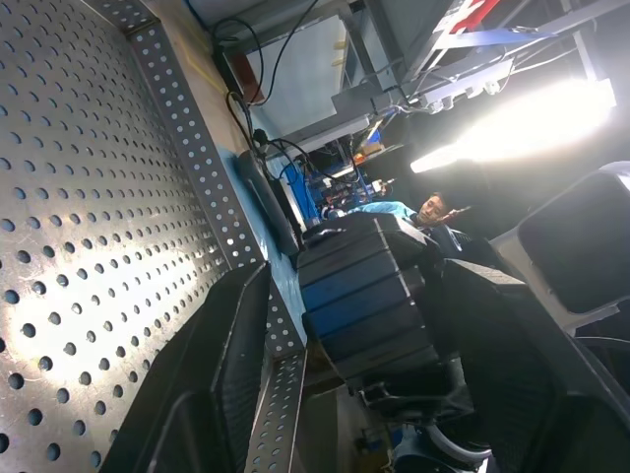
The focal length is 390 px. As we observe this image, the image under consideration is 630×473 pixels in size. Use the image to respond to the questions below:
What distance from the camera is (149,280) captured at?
248 millimetres

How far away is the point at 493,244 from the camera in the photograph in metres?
0.172

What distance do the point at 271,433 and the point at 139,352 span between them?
0.139 m

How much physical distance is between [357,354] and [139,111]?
34.1cm

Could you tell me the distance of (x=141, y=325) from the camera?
0.219m

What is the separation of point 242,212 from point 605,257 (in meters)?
0.338

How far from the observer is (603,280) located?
0.139 meters

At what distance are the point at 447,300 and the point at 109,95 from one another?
310mm

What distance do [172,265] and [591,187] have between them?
0.852 feet

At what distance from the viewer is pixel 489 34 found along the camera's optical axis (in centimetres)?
82.8

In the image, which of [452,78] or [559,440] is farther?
[452,78]

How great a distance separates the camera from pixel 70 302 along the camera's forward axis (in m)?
0.172

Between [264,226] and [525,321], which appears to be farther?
[264,226]

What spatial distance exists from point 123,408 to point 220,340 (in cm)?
14.0

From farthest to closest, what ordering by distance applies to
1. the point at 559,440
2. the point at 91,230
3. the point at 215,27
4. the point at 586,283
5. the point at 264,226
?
the point at 215,27, the point at 264,226, the point at 91,230, the point at 586,283, the point at 559,440

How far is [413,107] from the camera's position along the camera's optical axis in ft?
3.356

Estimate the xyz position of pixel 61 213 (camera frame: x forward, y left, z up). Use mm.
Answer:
(190, 128, 13)

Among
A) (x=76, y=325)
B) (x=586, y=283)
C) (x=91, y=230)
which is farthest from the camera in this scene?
(x=91, y=230)

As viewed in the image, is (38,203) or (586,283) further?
(38,203)

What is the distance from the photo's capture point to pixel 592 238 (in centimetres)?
14.0

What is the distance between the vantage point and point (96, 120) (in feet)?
0.877

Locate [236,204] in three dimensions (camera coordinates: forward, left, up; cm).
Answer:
(42.0, 8.7, 3.7)

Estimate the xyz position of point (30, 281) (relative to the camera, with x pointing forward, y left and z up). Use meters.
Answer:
(0.155, 0.117, -0.018)
